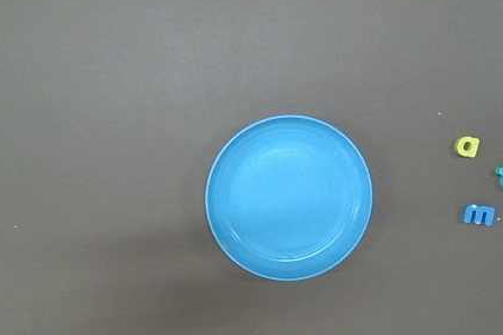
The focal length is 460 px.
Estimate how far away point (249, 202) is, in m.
0.554
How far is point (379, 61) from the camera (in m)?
0.542
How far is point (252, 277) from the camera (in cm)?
57.1
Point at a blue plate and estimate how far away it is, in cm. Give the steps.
Position in the image: (288, 188)
Edges: (206, 198), (371, 198)
Apparent size = 371 - 206 = 165 px
Physical size ≈ 19.5 cm
Distance from the camera = focal length × physical size / apparent size = 460 × 19.5 / 165 = 54.4 cm
